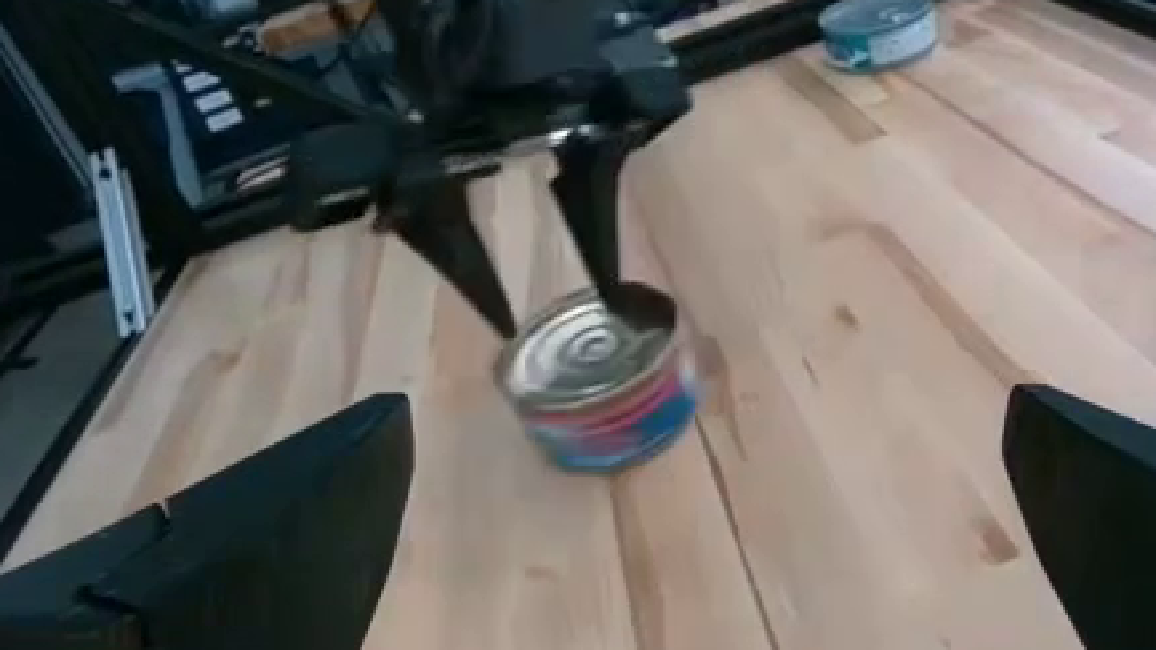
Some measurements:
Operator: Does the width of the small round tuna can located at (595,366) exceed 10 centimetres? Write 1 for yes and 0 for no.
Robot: 0
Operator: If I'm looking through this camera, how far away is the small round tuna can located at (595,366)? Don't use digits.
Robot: Thirty-six centimetres.
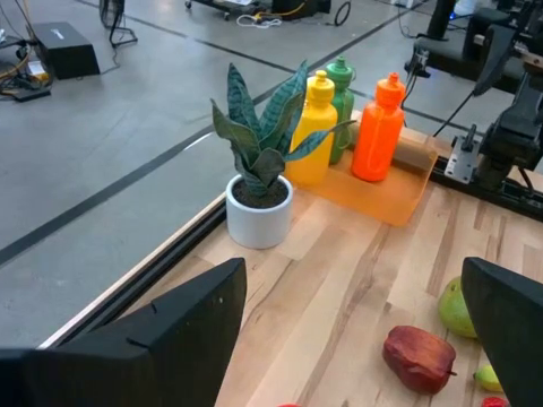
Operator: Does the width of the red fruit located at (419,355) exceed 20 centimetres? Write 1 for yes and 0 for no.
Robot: 0
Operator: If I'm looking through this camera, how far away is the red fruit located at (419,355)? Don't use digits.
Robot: Thirty-nine centimetres.
